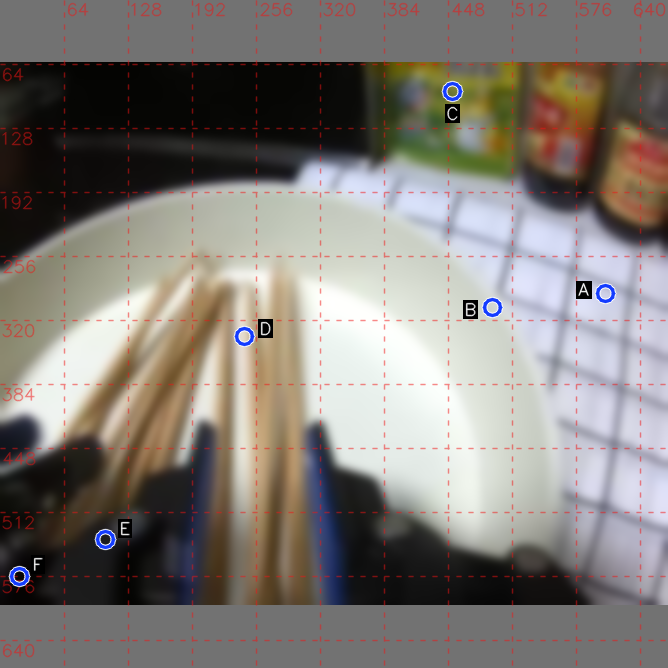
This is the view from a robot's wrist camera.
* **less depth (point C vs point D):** Point D.
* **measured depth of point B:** 0.171 m.
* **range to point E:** 0.068 m.
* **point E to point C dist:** 0.418 m.
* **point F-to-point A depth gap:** 0.217 m.
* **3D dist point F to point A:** 0.333 m.
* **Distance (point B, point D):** 0.131 m.
